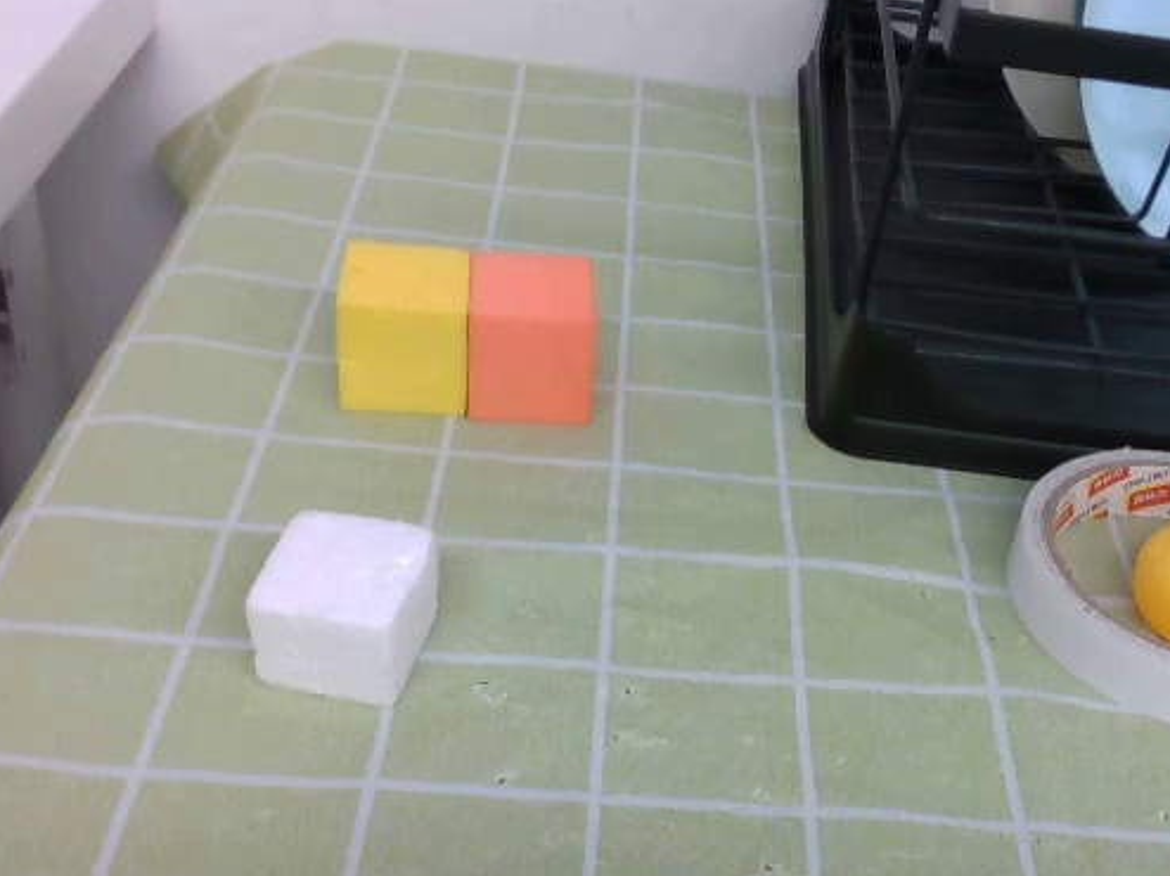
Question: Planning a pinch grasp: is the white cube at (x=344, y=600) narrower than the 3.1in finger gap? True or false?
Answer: True.

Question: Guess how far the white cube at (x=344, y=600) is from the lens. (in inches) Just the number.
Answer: 13.1

